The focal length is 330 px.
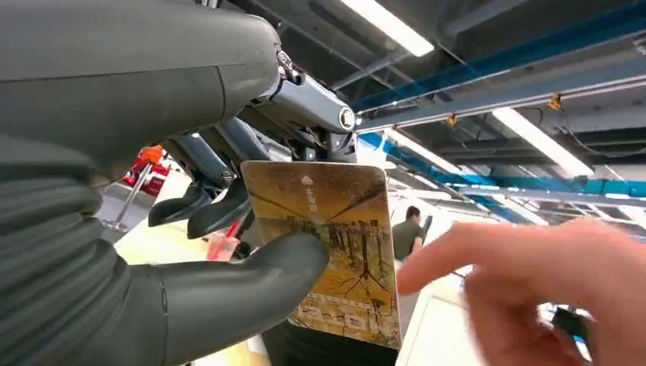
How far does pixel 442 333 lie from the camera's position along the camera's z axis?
1.192ft

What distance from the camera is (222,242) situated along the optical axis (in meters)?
0.945

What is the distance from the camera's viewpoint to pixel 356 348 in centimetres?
54.1

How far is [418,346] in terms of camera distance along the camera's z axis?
0.356 metres

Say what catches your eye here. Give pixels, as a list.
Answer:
- card (331, 247)
